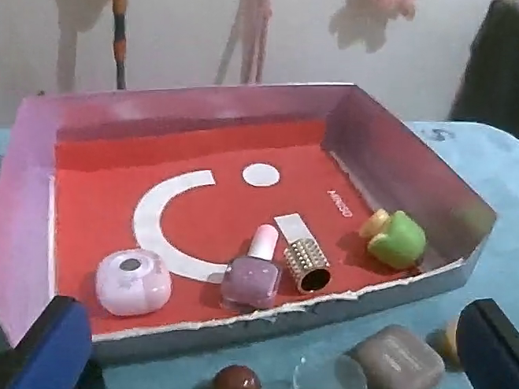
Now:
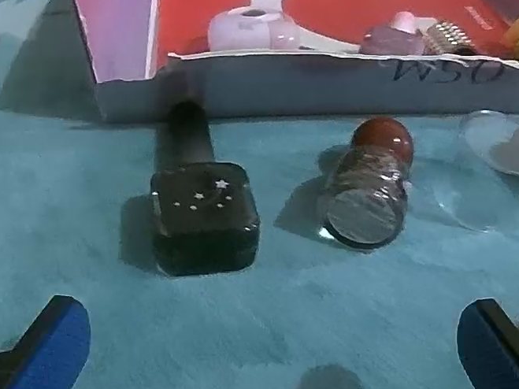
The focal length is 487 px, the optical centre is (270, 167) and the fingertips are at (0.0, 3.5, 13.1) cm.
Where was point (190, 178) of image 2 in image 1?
out of view
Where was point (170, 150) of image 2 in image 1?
out of view
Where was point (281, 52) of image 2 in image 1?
[151, 328]
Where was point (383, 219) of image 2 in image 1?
out of view
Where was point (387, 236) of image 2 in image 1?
out of view
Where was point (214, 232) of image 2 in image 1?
out of view
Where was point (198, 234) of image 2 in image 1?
out of view
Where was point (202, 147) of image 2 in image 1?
out of view
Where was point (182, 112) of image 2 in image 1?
[85, 375]
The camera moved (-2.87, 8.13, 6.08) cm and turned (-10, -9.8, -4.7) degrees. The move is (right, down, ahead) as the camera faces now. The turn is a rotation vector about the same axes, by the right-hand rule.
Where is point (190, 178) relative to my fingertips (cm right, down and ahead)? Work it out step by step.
Same point in image 1: out of view, so can't triangulate
Estimated depth ~ 16.4 cm
Right of the camera = (x - centre x) * depth / focal length = (190 - 270) * 16.4 / 487 = -2.7 cm
Down from the camera = (y - centre y) * depth / focal length = (178 - 167) * 16.4 / 487 = 0.4 cm
Offset = (right, down, depth) - fingertips = (-2.7, 0.4, 16.4) - (0.0, 3.5, 13.1) = (-2.7, -3.1, 3.3) cm
Between the fingers? no
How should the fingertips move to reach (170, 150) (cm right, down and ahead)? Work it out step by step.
Same point in image 1: out of view, so can't triangulate
Estimated depth ~ 18.9 cm
Right of the camera = (x - centre x) * depth / focal length = (170 - 270) * 18.9 / 487 = -3.9 cm
Down from the camera = (y - centre y) * depth / focal length = (150 - 167) * 18.9 / 487 = -0.7 cm
Offset = (right, down, depth) - fingertips = (-3.9, -0.7, 18.9) - (0.0, 3.5, 13.1) = (-3.9, -4.2, 5.8) cm
Between the fingers? no
